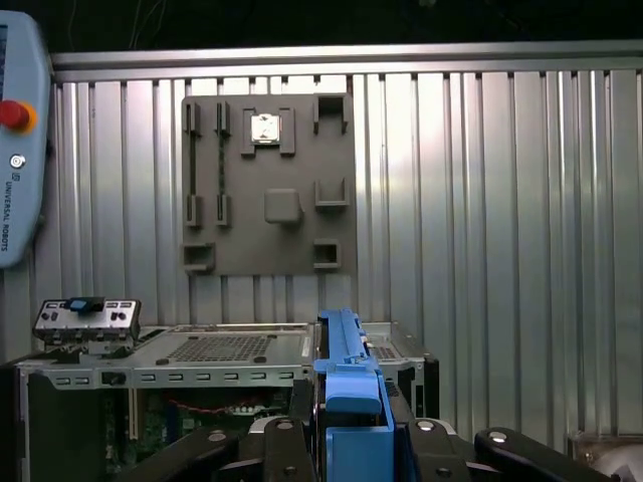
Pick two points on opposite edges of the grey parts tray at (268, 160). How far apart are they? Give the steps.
Real size ≈ 21.5 cm
Edge pixels: (267, 96), (270, 274)
Apparent size = sqrt((270 - 267)^2 + (274 - 96)^2) = 178 px
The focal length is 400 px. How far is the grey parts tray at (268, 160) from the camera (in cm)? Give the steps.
Distance from the camera = focal length * real size / apparent size = 400 * 21.5 / 178 = 48.3 cm
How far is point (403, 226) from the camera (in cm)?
48.7
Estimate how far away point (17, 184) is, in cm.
45.0
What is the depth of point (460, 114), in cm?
48.8
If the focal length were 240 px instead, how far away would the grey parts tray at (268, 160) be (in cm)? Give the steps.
Distance from the camera = focal length * real size / apparent size = 240 * 21.5 / 178 = 29.0 cm
